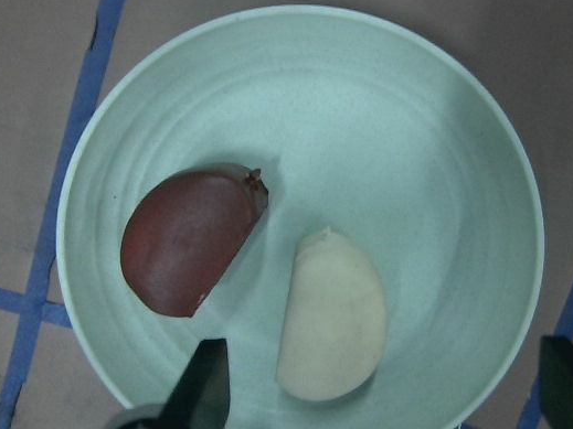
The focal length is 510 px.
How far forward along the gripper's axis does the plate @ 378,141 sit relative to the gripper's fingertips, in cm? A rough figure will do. 7 cm
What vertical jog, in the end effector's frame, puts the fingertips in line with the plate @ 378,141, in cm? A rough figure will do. up: 6 cm
